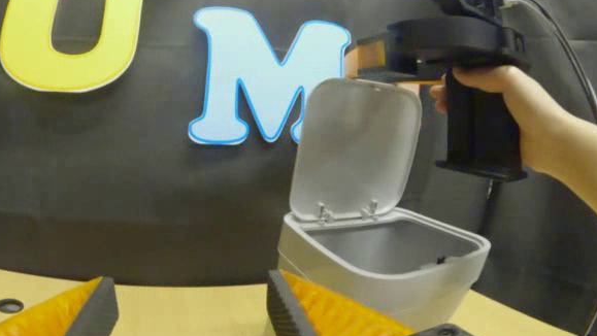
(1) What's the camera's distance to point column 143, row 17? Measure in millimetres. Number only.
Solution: 558
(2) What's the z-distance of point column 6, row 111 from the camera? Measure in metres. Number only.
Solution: 0.449
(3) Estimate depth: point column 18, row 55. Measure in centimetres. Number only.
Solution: 43.6
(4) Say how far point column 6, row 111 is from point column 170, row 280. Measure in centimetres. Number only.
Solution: 56.6
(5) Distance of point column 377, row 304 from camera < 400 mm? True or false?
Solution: true
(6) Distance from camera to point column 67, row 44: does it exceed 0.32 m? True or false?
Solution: true
